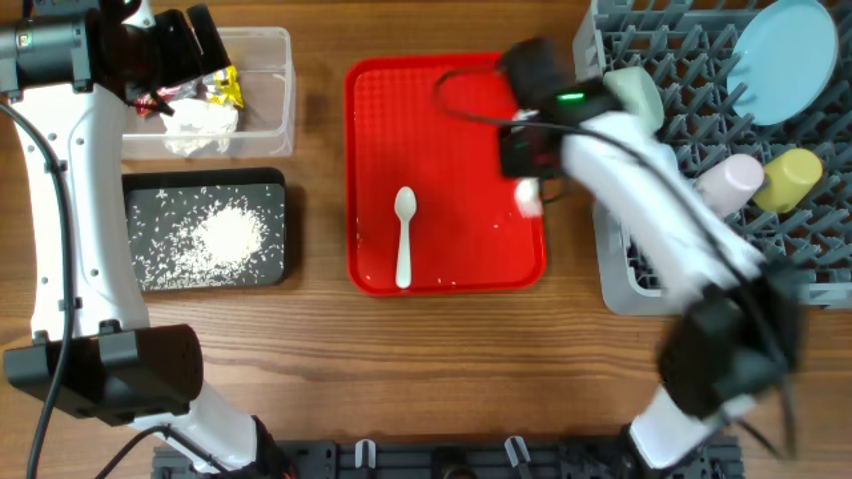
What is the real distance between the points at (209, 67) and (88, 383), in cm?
33.5
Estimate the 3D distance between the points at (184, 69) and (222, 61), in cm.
4.0
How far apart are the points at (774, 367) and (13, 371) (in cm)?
54.4
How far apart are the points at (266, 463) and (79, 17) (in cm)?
50.1
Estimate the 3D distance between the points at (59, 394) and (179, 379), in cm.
8.0
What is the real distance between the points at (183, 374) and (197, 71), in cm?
31.0
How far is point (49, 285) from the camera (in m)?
0.414
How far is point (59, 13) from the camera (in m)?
0.441
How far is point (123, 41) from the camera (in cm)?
47.9
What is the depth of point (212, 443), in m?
0.594
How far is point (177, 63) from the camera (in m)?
0.609
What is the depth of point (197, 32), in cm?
62.1
